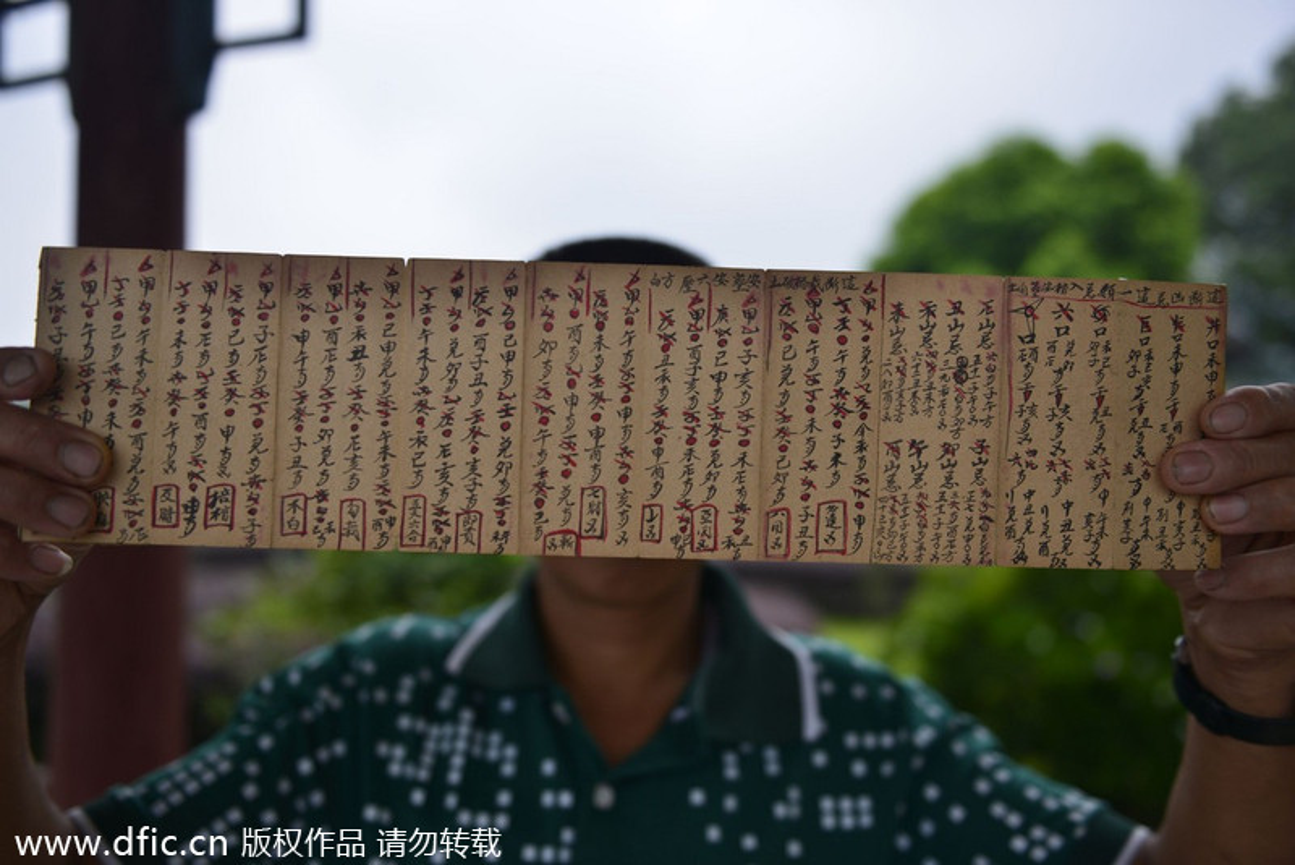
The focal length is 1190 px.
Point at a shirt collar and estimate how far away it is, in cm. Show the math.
Position in the image: (724, 677)
Edges: (465, 635), (815, 684)
Apparent size = sqrt((815 - 465)^2 + (684 - 635)^2) = 353 px
True size: about 18.7 cm
Distance = focal length * true size / apparent size = 1190 * 18.7 / 353 = 63.0 cm
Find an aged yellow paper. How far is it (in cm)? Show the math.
Position in the image: (635, 412)
Edges: (36, 404), (1193, 428)
Apparent size = sqrt((1193 - 36)^2 + (428 - 404)^2) = 1157 px
True size: about 45.3 cm
Distance = focal length * true size / apparent size = 1190 * 45.3 / 1157 = 46.6 cm
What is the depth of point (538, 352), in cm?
46.7
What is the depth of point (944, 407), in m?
0.472
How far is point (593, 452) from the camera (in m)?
0.466
